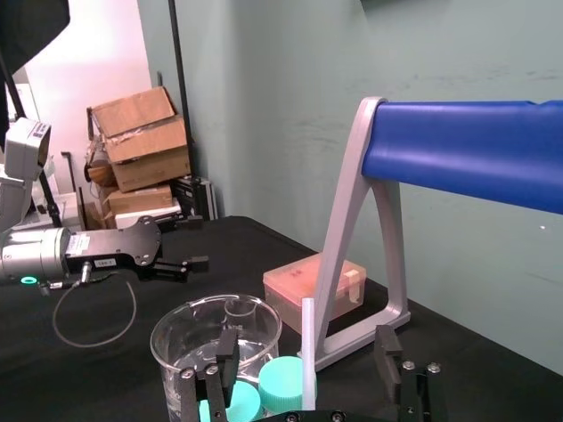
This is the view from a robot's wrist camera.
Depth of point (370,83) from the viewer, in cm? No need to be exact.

81 centimeters

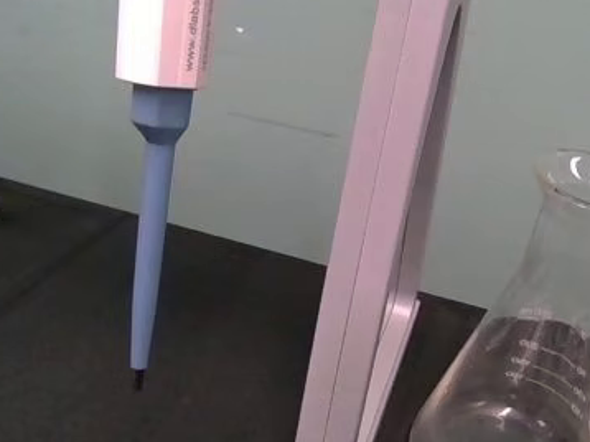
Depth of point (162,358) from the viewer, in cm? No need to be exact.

34 centimeters

